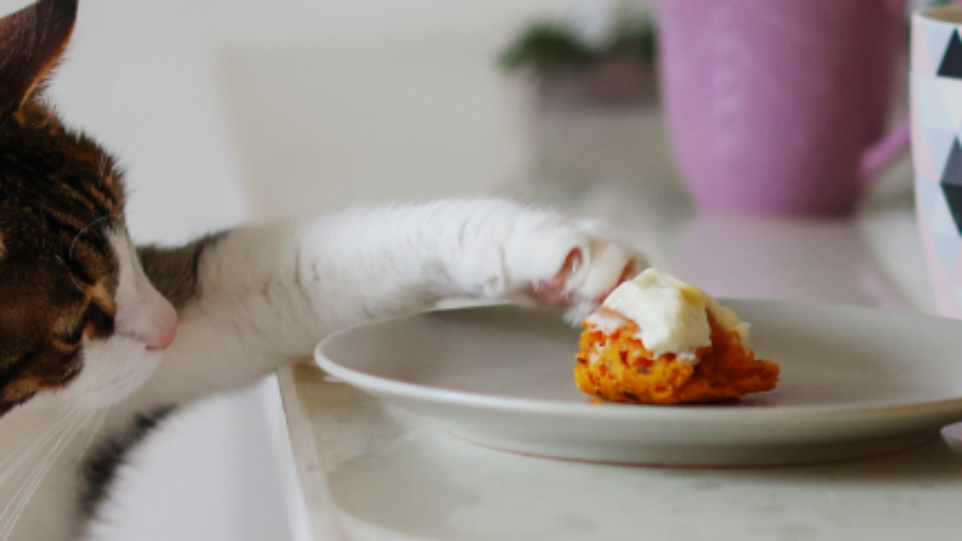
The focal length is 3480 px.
true length of the pastry with cream (inches) = 2
the pastry with cream @ (667,347) to the pink mug @ (781,54) dist (inches) = 17
closer one (the pink mug @ (781,54), the pastry with cream) = pastry with cream
